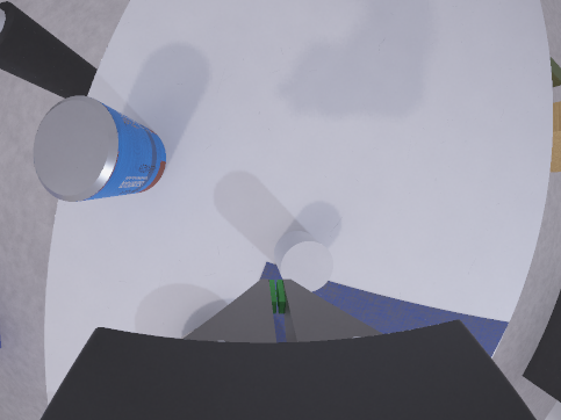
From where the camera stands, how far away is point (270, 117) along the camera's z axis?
0.267 m

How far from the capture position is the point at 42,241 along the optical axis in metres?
1.018

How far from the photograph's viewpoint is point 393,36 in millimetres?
276

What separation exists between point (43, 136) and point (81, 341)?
10.36 inches

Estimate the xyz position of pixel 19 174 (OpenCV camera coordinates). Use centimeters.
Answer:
(-124.5, -14.2, 96.4)

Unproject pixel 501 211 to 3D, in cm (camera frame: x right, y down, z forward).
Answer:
(31.0, 1.0, 32.3)

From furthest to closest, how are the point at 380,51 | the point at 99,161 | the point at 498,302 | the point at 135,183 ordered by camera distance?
the point at 498,302 > the point at 380,51 > the point at 135,183 > the point at 99,161

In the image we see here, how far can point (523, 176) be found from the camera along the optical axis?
0.326m

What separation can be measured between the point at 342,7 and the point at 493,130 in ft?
0.837

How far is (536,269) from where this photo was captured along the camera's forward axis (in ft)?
4.801

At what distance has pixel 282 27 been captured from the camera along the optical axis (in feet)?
0.847

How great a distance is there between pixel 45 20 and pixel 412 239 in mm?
1770

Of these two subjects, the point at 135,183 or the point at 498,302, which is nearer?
the point at 135,183

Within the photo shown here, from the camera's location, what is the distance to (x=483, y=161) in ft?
1.016

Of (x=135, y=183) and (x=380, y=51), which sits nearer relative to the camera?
(x=135, y=183)

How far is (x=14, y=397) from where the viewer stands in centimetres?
105.7

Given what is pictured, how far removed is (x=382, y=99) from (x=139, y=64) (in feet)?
0.850
